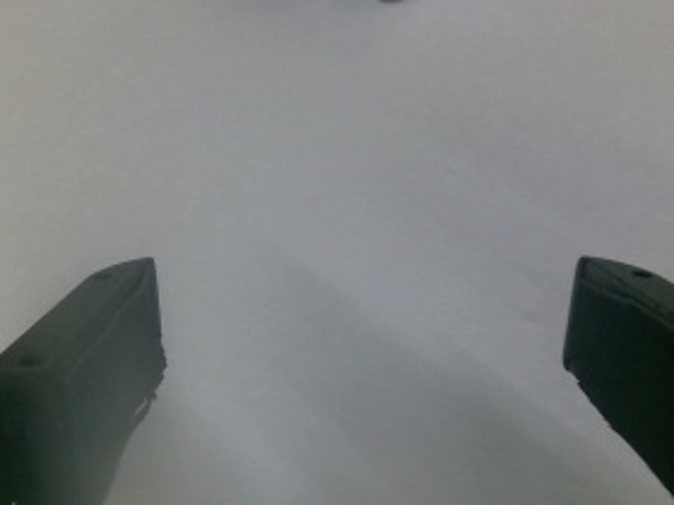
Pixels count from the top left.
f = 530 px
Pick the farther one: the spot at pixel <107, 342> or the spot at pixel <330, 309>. the spot at pixel <330, 309>
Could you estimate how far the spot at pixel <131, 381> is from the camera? 8.0 cm
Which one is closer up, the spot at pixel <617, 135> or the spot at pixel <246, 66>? the spot at pixel <617, 135>
